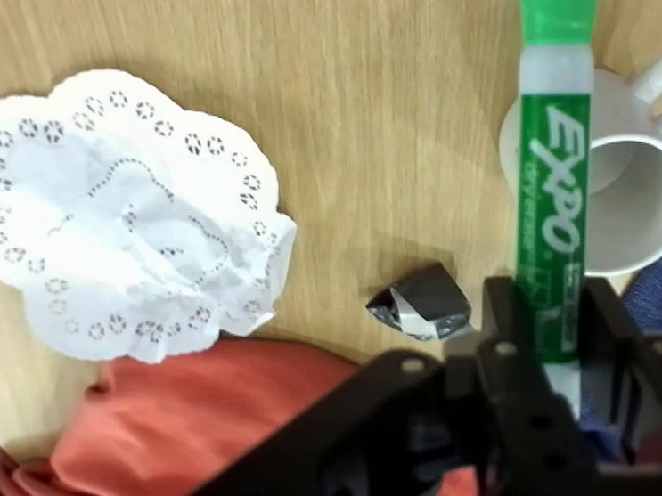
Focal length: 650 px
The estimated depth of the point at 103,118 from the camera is 17.3 in.
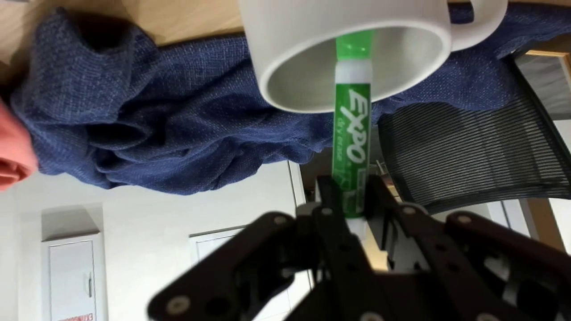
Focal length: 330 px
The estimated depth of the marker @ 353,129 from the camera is 6.0 in.
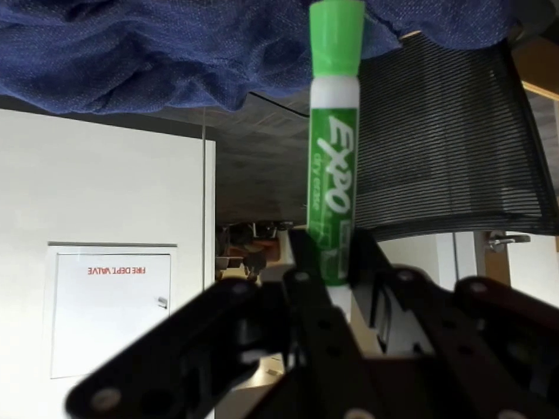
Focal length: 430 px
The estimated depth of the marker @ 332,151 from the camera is 6.0 in.
